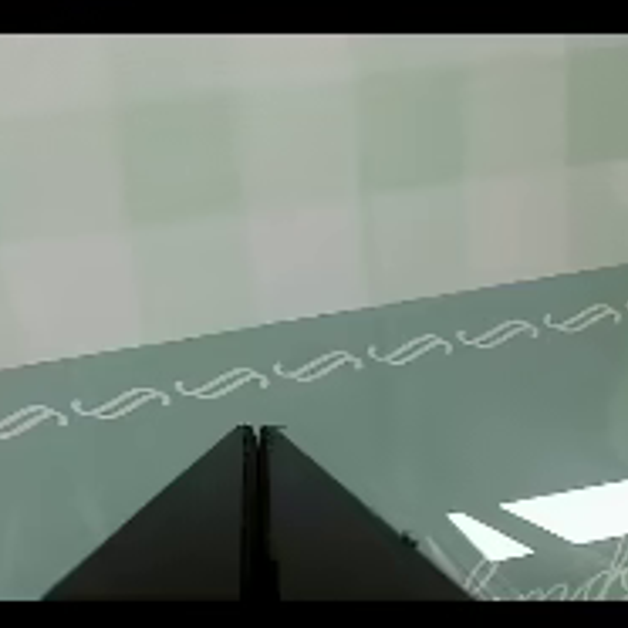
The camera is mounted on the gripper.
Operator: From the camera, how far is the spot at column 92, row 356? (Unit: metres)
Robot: about 0.270 metres
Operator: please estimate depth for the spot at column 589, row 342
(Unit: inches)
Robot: about 12.7 inches
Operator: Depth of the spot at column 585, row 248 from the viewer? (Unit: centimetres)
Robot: about 31.2 centimetres
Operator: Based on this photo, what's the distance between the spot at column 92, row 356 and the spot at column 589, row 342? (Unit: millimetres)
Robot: about 189 millimetres
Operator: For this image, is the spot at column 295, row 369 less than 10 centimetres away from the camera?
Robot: no
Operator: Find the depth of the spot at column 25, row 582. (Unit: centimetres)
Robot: about 28.1 centimetres
